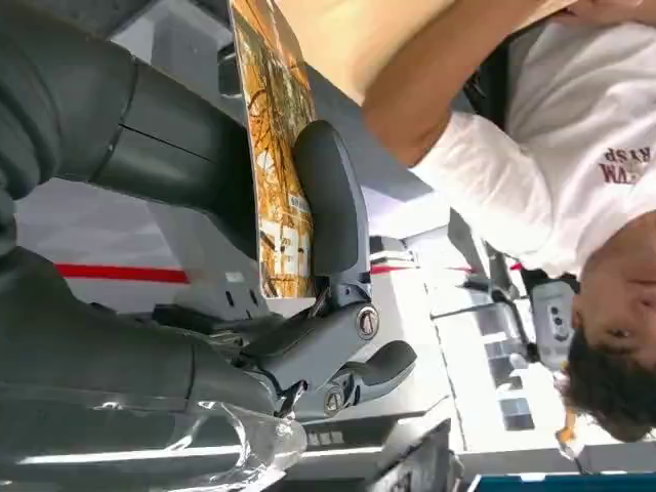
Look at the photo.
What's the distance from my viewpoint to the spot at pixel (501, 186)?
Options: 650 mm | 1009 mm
650 mm
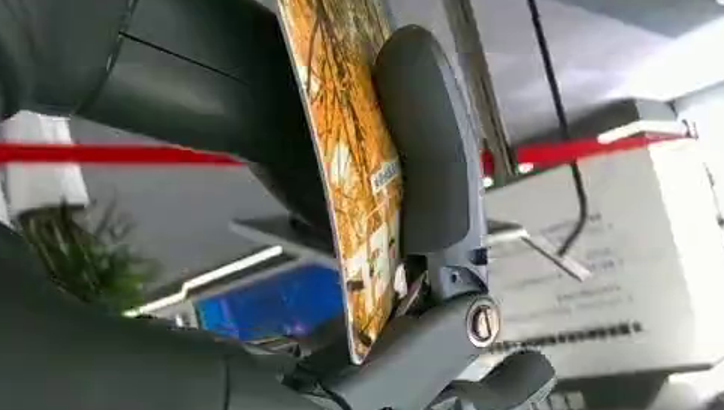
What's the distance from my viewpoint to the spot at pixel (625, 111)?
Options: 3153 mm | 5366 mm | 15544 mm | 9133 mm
5366 mm
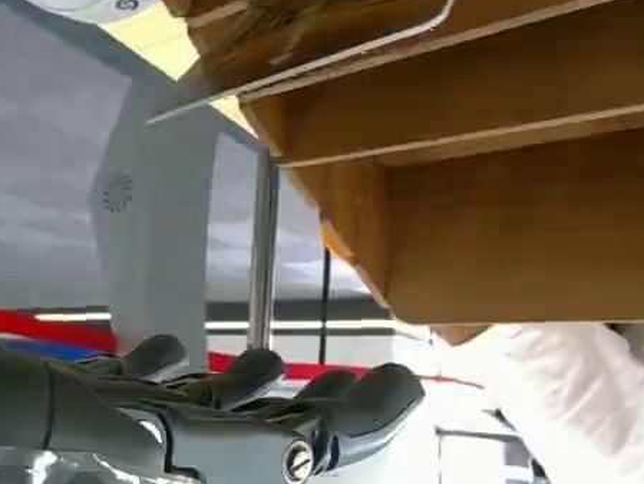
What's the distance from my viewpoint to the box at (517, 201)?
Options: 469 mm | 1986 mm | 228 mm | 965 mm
228 mm
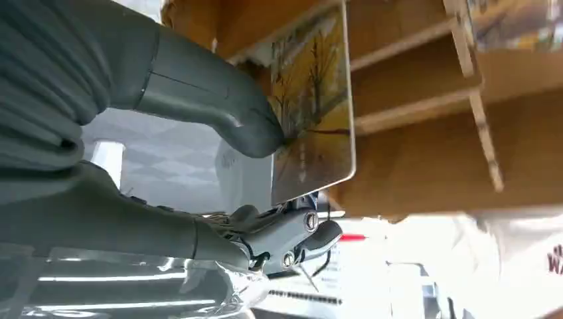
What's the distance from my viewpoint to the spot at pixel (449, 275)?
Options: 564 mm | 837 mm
564 mm
